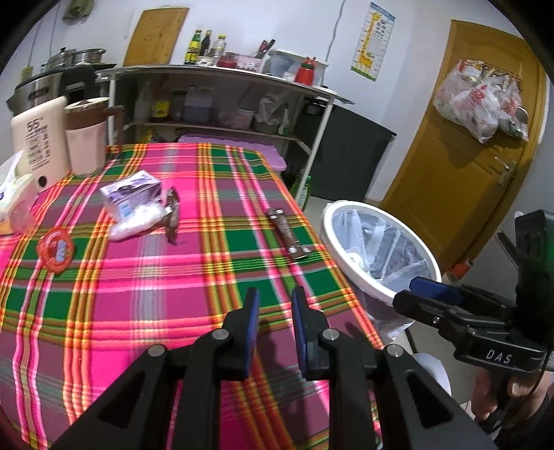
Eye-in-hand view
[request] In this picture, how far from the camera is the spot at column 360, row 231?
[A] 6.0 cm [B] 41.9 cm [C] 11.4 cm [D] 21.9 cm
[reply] [B]
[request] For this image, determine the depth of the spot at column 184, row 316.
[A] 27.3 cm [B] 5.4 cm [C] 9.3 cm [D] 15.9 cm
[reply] [D]
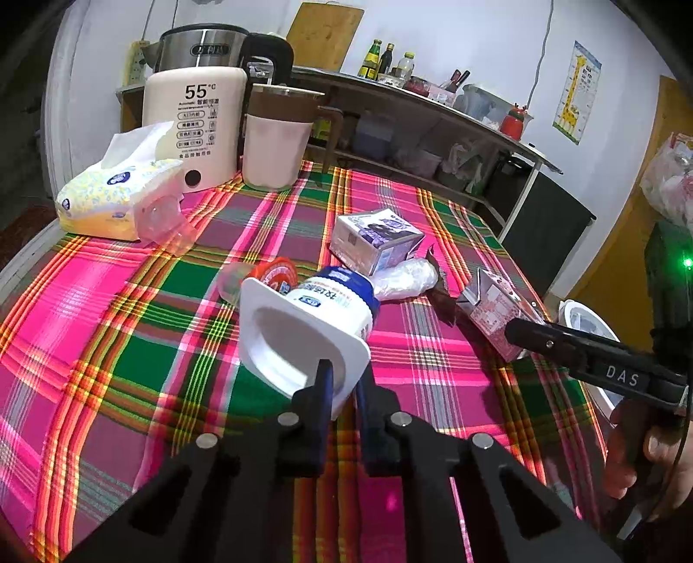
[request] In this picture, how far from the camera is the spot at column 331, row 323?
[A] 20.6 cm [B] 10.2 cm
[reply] [B]
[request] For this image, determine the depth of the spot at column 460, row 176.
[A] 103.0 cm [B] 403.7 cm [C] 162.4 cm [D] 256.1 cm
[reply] [A]
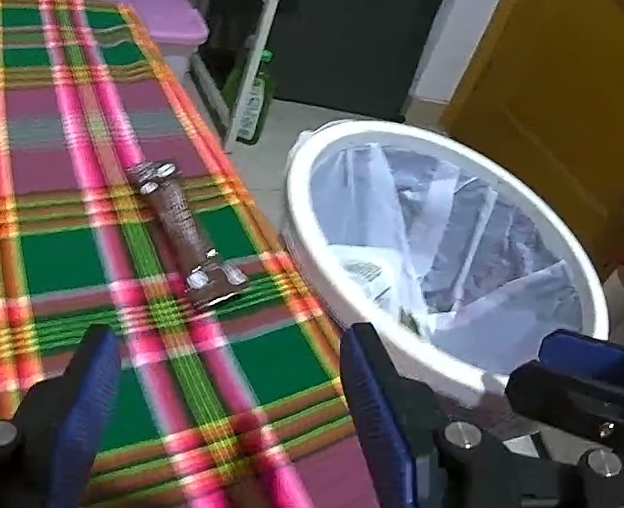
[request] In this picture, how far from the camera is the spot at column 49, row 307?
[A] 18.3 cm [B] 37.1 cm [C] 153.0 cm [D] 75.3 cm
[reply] [A]
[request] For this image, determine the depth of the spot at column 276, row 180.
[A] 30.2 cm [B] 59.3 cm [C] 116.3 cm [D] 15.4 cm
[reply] [C]
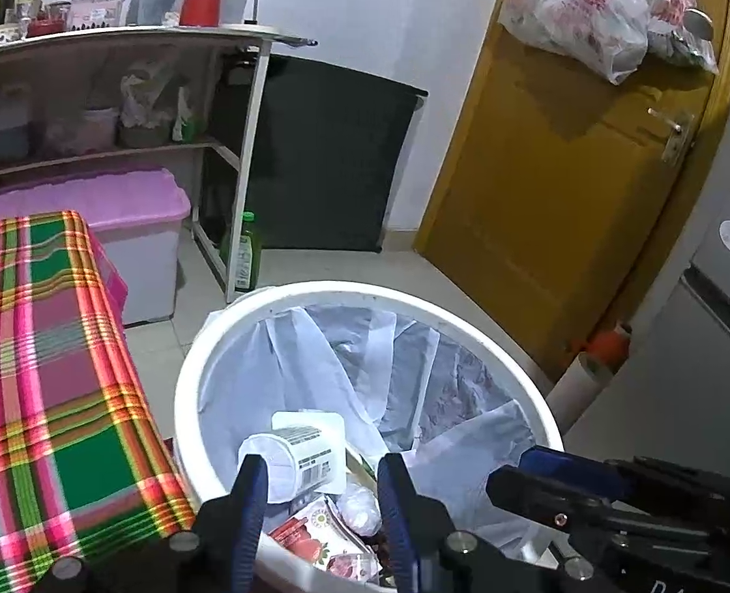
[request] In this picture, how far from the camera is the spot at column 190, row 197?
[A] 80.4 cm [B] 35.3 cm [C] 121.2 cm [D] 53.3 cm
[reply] [C]
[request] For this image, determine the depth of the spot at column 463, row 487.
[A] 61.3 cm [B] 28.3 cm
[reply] [B]
